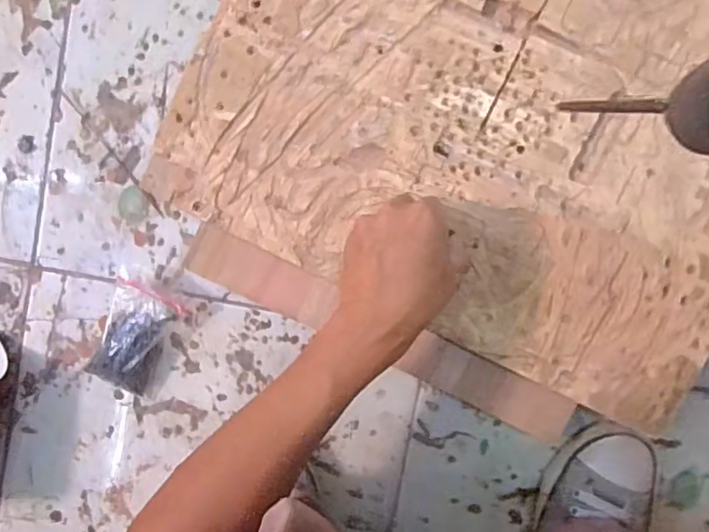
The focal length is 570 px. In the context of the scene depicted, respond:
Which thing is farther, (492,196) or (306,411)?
(492,196)

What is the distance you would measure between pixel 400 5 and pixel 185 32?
0.680ft

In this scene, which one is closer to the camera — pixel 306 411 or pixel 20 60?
pixel 306 411

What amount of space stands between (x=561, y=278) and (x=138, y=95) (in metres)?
0.421

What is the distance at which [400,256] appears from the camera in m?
0.413

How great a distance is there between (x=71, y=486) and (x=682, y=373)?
0.571 metres

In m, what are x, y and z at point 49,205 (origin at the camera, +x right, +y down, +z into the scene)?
(-0.304, -0.060, 0.534)

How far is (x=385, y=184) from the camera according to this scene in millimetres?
499

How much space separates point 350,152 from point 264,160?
74 millimetres

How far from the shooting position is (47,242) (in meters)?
0.533

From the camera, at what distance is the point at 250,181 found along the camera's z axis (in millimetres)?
494

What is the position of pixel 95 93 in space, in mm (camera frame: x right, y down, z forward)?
(-255, -168, 542)

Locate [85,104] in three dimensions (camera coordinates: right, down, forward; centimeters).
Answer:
(-26.5, -15.8, 54.0)

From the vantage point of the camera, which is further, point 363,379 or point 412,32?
point 412,32

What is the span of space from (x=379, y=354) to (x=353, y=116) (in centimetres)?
21.5

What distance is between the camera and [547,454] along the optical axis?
571mm

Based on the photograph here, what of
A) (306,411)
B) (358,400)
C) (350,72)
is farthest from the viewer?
(358,400)

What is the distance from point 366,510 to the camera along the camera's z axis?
0.562 m

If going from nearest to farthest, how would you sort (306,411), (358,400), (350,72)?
(306,411), (350,72), (358,400)

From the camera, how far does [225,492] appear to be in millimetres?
340

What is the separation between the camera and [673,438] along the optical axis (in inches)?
22.52

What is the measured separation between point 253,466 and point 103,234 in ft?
1.011

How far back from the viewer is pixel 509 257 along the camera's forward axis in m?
0.510
